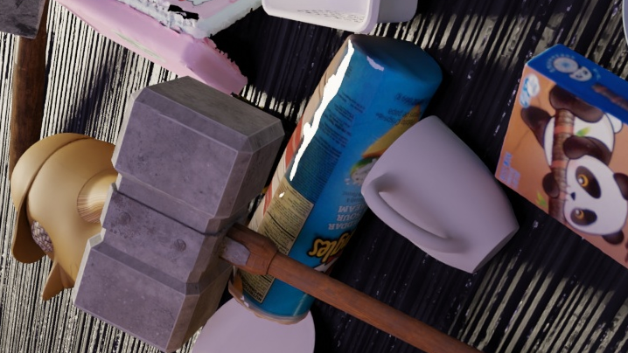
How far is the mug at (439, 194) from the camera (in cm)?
51.2
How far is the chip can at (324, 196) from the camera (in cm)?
59.2
